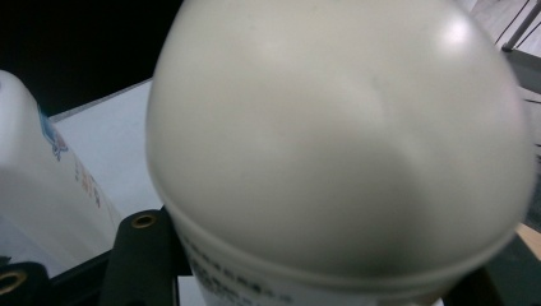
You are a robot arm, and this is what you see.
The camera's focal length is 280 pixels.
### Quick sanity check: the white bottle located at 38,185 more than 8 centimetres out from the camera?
Yep.

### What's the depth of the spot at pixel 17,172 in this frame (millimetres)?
161 millimetres.

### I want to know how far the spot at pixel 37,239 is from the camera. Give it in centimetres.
20.2 centimetres.

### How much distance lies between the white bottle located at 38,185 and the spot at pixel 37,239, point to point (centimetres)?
5.5 centimetres.

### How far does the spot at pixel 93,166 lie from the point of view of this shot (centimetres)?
37.9 centimetres.

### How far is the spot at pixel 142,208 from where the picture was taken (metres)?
0.341 metres.

